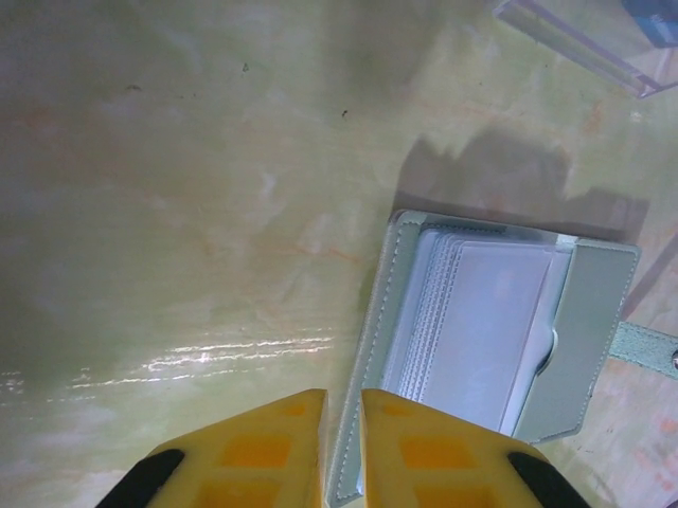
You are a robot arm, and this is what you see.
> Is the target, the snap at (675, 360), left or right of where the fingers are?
right
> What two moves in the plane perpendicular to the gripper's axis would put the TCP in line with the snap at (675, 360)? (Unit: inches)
6.6 to the right, then 3.0 down
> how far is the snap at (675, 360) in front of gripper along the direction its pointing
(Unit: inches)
3.5
